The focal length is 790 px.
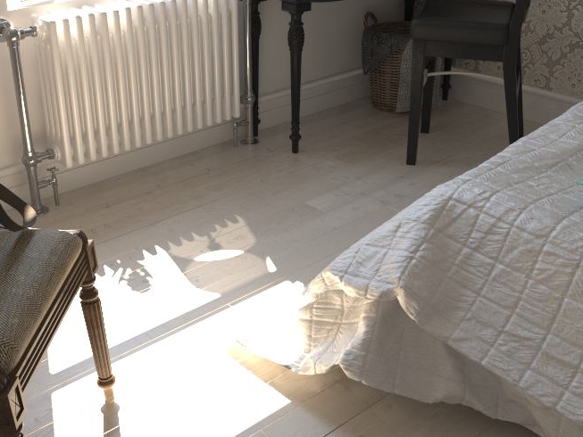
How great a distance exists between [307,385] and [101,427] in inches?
19.6

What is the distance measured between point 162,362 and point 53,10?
1.34 metres

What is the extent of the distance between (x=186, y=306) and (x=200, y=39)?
118 cm

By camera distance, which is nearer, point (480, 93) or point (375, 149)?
point (375, 149)

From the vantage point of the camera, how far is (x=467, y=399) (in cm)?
175

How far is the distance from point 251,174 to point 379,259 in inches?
53.3

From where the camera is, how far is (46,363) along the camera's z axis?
79.0 inches

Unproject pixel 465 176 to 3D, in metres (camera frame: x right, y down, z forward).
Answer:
(0.40, -0.10, 1.84)

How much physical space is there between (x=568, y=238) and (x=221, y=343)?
3.05 ft

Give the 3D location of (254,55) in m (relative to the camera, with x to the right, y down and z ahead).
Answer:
(-0.15, -0.68, 3.25)

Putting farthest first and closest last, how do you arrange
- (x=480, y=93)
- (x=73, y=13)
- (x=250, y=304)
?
(x=480, y=93), (x=73, y=13), (x=250, y=304)

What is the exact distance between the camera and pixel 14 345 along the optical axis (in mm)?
1315

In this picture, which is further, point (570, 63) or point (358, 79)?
point (358, 79)

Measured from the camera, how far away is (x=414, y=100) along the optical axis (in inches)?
119

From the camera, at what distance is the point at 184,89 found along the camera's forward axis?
2963 mm

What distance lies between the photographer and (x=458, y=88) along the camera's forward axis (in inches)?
151

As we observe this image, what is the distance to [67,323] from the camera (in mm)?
2163

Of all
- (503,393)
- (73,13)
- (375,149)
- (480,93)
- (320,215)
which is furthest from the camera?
(480,93)

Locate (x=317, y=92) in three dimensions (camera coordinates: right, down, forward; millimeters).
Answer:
(121, -593, 3678)

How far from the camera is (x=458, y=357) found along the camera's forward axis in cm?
175

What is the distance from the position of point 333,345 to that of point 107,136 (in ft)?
4.49

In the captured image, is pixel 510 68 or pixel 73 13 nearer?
pixel 73 13

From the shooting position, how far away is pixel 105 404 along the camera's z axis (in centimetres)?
187
